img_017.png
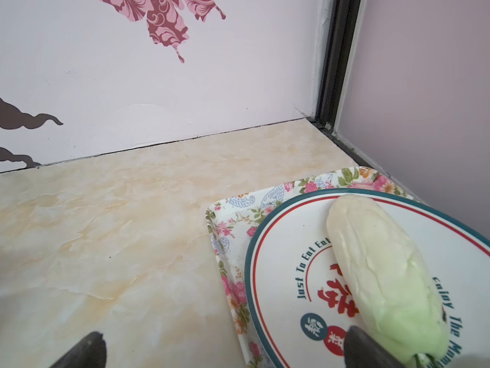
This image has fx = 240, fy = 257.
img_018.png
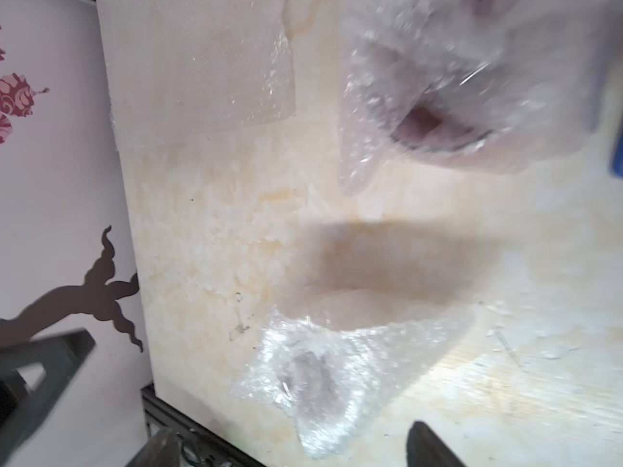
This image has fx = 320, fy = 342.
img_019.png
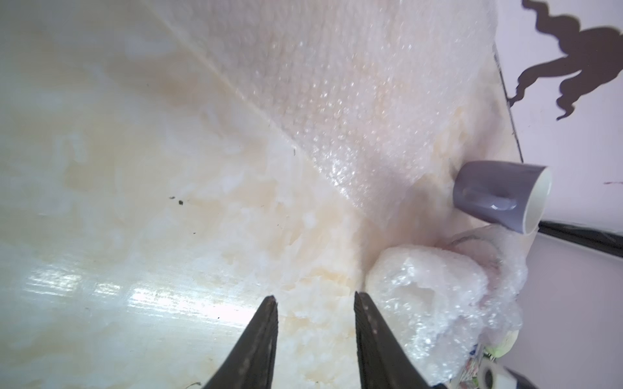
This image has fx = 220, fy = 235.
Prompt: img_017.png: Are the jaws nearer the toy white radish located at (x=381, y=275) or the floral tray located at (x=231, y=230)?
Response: the toy white radish

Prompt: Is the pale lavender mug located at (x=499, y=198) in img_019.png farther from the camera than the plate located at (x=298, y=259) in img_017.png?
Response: yes

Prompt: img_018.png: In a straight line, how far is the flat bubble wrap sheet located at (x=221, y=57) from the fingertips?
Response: 39.9 cm

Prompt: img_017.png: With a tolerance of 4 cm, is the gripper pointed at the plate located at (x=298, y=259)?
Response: no

